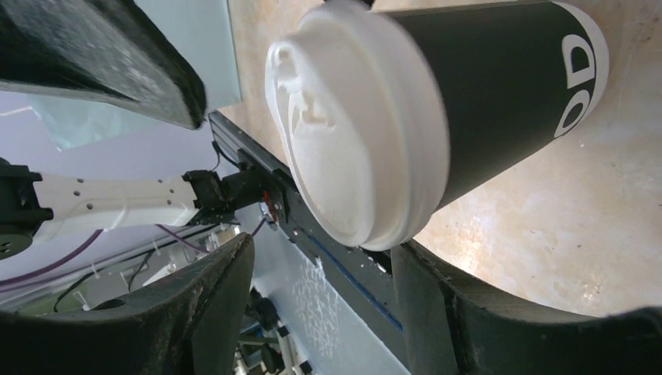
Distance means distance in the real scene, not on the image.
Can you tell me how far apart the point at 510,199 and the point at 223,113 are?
2.056ft

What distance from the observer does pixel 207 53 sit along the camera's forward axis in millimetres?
497

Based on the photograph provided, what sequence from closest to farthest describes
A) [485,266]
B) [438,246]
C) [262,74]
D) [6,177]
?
[485,266], [438,246], [6,177], [262,74]

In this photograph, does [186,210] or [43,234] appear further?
[186,210]

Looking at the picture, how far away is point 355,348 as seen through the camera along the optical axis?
1.647 feet

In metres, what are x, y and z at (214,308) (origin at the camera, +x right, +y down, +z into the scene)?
(-0.033, 0.034, 0.096)

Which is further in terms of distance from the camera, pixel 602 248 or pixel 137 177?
pixel 137 177

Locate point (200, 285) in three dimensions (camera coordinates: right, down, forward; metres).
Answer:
(-0.034, 0.025, 0.086)

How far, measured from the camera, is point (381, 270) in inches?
14.48

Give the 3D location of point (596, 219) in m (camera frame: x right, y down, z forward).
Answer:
(0.132, 0.015, 0.165)

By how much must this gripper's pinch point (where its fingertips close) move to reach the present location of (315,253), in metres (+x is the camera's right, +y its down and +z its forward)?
(-0.019, 0.075, 0.357)

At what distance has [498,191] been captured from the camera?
0.208m

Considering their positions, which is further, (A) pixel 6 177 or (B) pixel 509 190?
(A) pixel 6 177

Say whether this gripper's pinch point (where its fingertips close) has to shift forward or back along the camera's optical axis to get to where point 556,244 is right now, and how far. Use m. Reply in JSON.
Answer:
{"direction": "forward", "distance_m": 0.039}

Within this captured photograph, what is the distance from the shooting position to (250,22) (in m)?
0.430

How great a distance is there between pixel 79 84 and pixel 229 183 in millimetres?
502

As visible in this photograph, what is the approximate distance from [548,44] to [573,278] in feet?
0.449

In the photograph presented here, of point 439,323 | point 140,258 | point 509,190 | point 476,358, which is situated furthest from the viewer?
point 140,258

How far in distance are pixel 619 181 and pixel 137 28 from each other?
0.191 metres

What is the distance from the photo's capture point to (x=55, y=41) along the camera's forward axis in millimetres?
75

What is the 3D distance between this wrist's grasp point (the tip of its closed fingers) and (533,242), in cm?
13.5

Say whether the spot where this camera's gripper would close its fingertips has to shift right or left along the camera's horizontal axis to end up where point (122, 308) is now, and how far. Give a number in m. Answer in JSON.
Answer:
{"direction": "left", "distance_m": 0.038}

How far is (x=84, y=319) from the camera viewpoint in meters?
0.047

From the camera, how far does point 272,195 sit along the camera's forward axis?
573 mm

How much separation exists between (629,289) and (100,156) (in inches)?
33.94

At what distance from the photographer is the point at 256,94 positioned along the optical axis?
0.503m

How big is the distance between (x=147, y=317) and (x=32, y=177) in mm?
402
